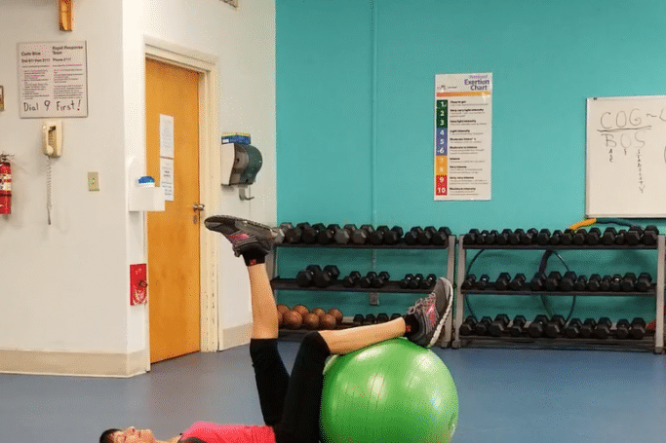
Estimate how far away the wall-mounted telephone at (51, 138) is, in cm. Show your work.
Edges: (52, 120), (52, 157)
Real size parallel to the image plane ≈ 22.7 cm
Size in pixels = 157 - 120 = 37 px
Focal length ≈ 1040 px
Distance from the camera = focal length * real size / size in pixels = 1040 * 22.7 / 37 = 638.1 cm
